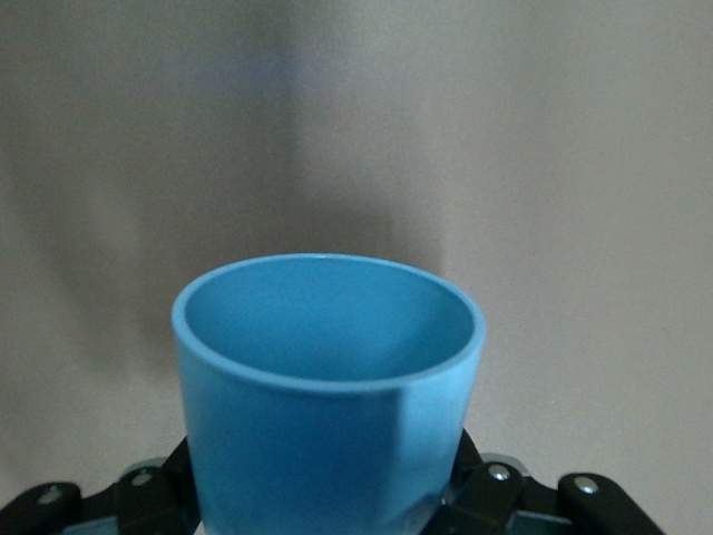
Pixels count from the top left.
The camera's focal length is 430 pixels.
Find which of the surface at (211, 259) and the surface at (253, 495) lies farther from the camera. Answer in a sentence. That would be the surface at (211, 259).
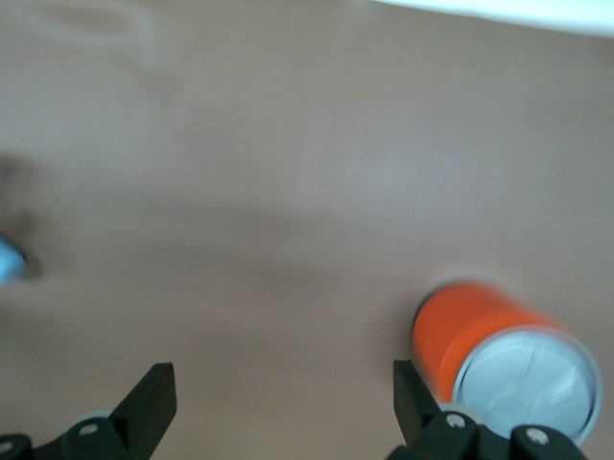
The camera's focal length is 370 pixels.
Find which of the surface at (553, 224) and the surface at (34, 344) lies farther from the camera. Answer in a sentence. That would be the surface at (34, 344).
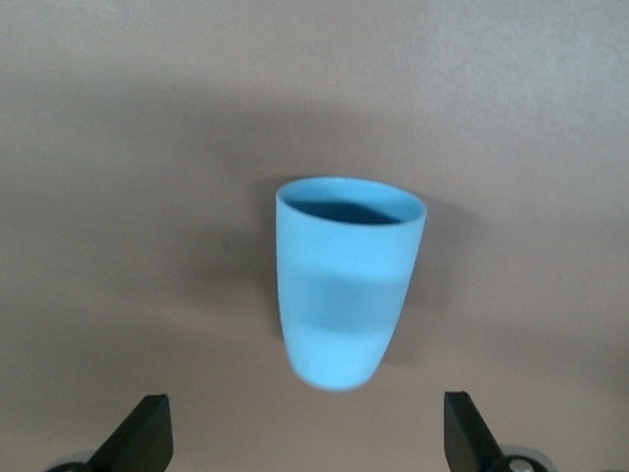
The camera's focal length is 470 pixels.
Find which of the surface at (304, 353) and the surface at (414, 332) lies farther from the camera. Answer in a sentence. That would be the surface at (414, 332).
